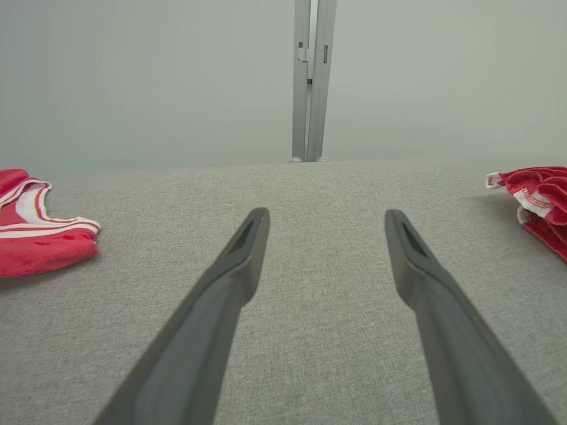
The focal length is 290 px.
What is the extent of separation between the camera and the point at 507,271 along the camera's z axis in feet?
0.746

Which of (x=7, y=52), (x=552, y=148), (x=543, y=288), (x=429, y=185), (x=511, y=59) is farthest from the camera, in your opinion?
(x=552, y=148)

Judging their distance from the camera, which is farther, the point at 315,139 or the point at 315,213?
the point at 315,139

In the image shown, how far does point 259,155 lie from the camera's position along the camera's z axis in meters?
0.716

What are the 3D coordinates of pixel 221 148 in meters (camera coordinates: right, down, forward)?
(-0.144, -0.152, 0.693)

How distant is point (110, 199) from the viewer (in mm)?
326

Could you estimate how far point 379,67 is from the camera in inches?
24.58

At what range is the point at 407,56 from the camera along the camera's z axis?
616 millimetres

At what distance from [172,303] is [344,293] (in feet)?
0.397

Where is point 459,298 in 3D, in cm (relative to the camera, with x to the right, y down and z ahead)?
(4.4, 2.2, 6.8)

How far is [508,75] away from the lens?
666 millimetres

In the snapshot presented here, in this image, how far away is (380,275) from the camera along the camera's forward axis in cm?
22.4

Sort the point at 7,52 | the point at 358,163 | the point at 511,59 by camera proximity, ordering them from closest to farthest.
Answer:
1. the point at 358,163
2. the point at 7,52
3. the point at 511,59

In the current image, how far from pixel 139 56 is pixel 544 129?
1.095 meters

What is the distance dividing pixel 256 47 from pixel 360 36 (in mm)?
221

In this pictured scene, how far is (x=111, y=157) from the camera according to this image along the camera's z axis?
26.44 inches

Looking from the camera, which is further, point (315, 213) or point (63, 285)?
point (315, 213)

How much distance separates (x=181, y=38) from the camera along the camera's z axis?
0.559 m

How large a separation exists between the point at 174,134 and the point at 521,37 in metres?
0.865

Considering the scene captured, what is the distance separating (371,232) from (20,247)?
27.7 centimetres

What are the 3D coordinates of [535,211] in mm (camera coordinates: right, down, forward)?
(236, -1, 242)

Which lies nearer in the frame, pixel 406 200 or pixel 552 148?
pixel 406 200

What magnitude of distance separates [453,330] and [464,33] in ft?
2.605
